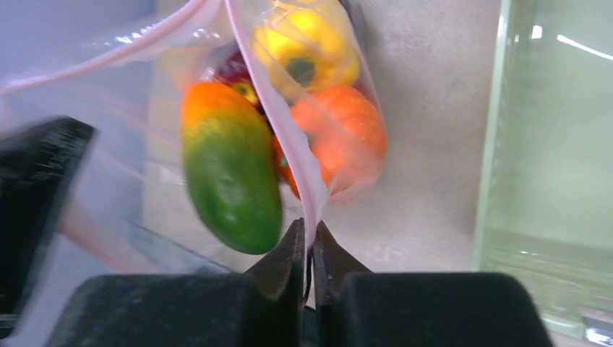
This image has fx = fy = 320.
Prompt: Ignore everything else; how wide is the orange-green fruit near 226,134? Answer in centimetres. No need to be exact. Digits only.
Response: 5

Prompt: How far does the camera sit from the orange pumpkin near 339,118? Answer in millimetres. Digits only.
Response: 197

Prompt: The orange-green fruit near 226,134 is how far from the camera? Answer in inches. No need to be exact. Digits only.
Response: 7

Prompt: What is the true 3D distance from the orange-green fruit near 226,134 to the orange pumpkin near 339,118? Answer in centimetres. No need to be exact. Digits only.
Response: 7

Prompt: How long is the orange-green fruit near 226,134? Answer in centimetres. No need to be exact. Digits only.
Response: 10

